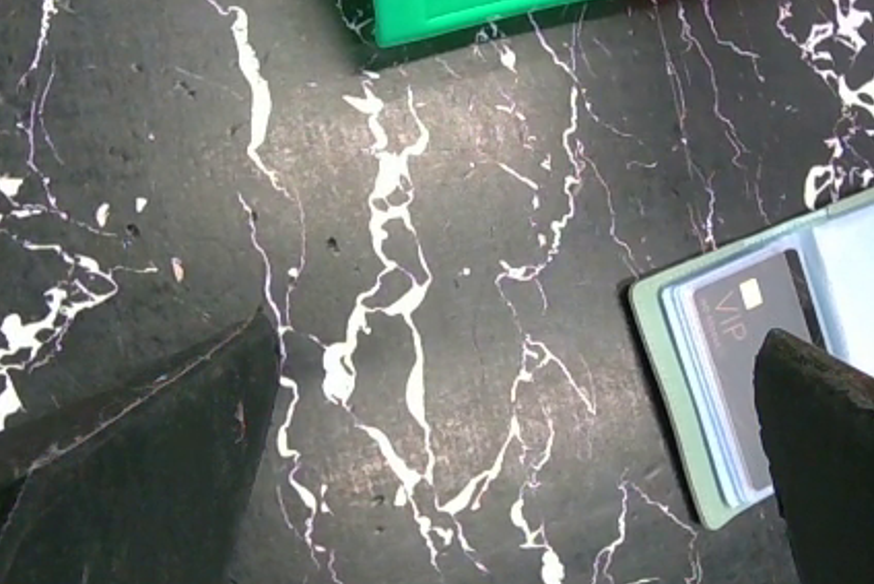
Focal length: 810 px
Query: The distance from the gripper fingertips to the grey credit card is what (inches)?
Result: 7.9
